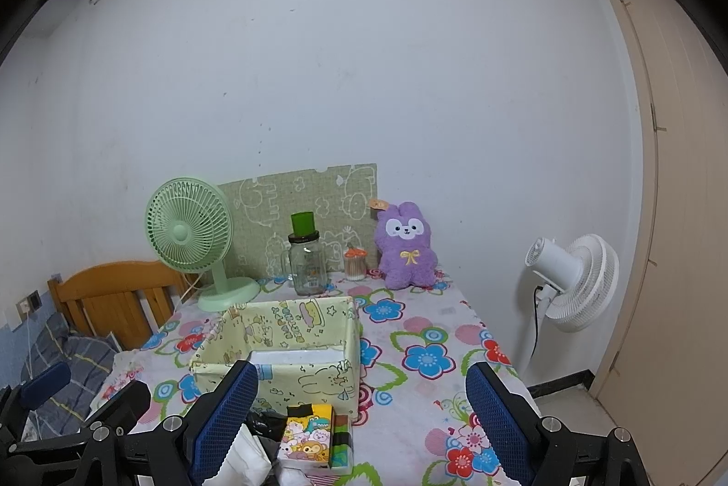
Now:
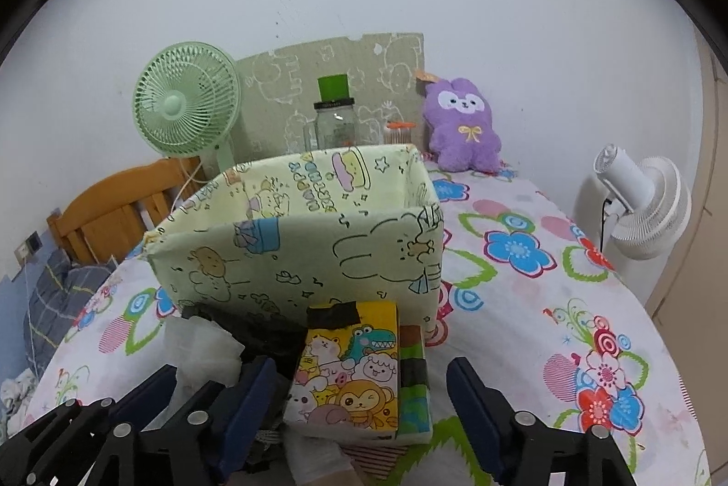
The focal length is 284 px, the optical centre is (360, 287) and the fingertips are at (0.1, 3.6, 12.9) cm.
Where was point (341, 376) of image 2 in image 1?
[303, 439]
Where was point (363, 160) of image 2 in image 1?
[319, 308]
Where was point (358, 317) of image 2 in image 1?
[312, 411]
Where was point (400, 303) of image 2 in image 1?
[334, 404]
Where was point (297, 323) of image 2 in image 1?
[281, 414]
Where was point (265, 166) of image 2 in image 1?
[256, 307]
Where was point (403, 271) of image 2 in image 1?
[333, 390]
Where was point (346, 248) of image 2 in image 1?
[304, 380]
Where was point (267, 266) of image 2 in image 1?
[265, 386]
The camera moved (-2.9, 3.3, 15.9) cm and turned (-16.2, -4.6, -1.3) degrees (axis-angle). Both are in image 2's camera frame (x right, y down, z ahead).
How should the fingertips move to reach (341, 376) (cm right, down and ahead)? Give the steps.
In image 1: (303, 439)
Lens distortion: too large to triangulate
Estimated depth ≈ 12.6 cm
Right of the camera ≈ -0.9 cm
Down from the camera ≈ 4.1 cm
From the fingertips = (right, down, depth) - fingertips = (-0.9, 4.1, 12.6) - (0.1, 3.6, 12.9) = (-1.0, 0.5, -0.3) cm
Is that point where the fingertips would close? yes
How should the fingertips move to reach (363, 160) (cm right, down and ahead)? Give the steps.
In image 1: (319, 308)
Lens distortion: too large to triangulate
Estimated depth ≈ 25.0 cm
Right of the camera ≈ 0.2 cm
Down from the camera ≈ -12.0 cm
From the fingertips = (right, down, depth) - fingertips = (0.2, -12.0, 25.0) - (0.1, 3.6, 12.9) = (0.1, -15.6, 12.1) cm
Is that point where the fingertips would close? no
